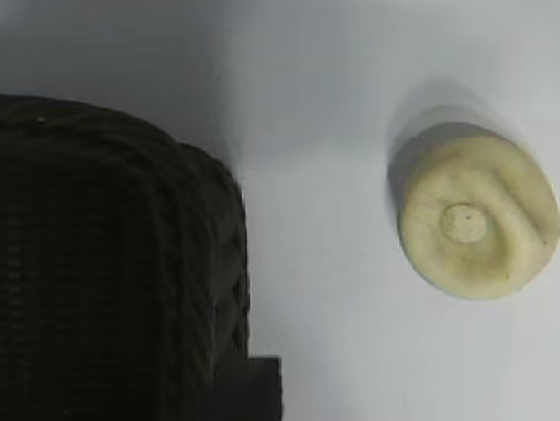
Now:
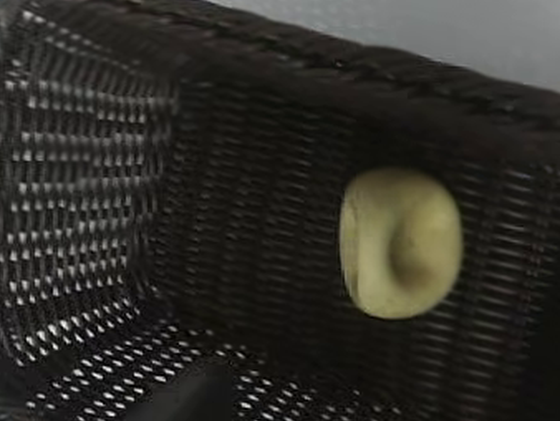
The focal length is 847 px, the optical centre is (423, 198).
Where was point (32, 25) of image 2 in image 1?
out of view
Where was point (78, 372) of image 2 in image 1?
out of view
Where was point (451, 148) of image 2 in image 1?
[28, 163]
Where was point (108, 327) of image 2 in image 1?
out of view
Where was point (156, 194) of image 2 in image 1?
out of view
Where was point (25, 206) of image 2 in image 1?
out of view
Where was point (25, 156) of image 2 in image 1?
out of view
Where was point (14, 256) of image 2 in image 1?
out of view
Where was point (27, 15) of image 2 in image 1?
out of view
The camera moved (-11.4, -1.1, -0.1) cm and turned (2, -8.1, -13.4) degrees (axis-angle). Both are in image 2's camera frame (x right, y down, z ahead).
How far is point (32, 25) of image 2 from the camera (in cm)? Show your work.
In image 1: out of view, so can't triangulate
Depth by eye ≈ 31.7 cm
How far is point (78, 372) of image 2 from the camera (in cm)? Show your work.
In image 1: out of view, so can't triangulate
Depth by eye ≈ 35.5 cm
